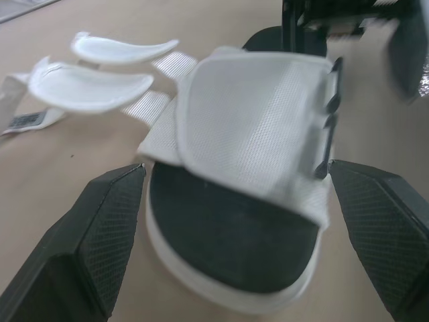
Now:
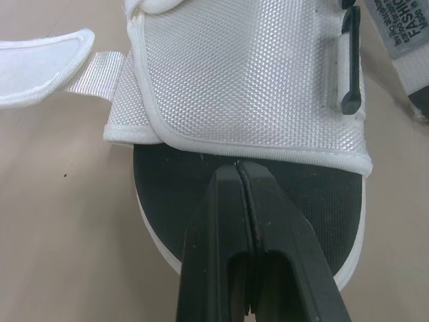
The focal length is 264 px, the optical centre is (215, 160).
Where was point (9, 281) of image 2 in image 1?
[19, 228]
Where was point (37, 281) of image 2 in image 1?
[40, 234]
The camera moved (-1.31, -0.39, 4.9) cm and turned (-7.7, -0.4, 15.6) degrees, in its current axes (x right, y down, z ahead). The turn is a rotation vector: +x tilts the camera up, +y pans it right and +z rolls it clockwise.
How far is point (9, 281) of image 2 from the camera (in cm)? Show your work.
In image 1: (19, 228)
Lens distortion: small
With the camera's turn undone = (19, 228) rotated by (7.7, 0.4, -15.6) degrees = (49, 239)
Shift in y = 239 − 281 = -42 px
Pixels from centre = 239 − 160 = 79 px
Depth = (focal length × move down − pixels from centre × move ahead) / shift = (264 × (-0.39) − 79 × 4.9) / (-42) = (-102.96 − 387.1) / (-42) = -490.06 / (-42) = 11.7 cm
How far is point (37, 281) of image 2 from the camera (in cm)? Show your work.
In image 1: (40, 234)
Lens distortion: small
With the camera's turn undone = (40, 234) rotated by (7.7, 0.4, -15.6) degrees = (70, 239)
Shift in y = 239 − 281 = -42 px
Pixels from centre = 239 − 160 = 79 px
Depth = (focal length × move down − pixels from centre × move ahead) / shift = (264 × (-0.39) − 79 × 4.9) / (-42) = (-102.96 − 387.1) / (-42) = -490.06 / (-42) = 11.7 cm
